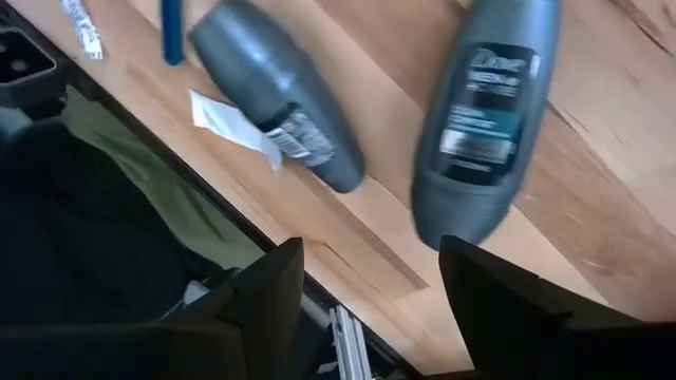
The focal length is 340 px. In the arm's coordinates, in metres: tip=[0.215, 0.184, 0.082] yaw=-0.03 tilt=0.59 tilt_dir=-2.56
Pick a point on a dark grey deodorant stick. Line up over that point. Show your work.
Dark grey deodorant stick: pixel (481, 116)
Going straight down, the gripper lands at: (426, 171)
Offset right in the image ≈ 0.014 m
Offset up in the image ≈ 0.024 m
Image right, in the arm's axes = (cos(yaw), sin(yaw)) = (cos(-0.03), sin(-0.03)) = (1.000, -0.030)
Image up, in the arm's axes = (-sin(yaw), cos(yaw)) = (0.030, 1.000)
Move = offset right × image right + offset up × image up = 0.014 × (1.000, -0.030) + 0.024 × (0.030, 1.000) = (0.015, 0.024) m
Target = tip + move = (0.215, 0.184) + (0.015, 0.024) = (0.230, 0.208) m
Distance to move = √(0.015² + 0.024²) = 0.028 m
Lined up before the move (within 0.02 m)? 0.028 ≥ 0.02, so no
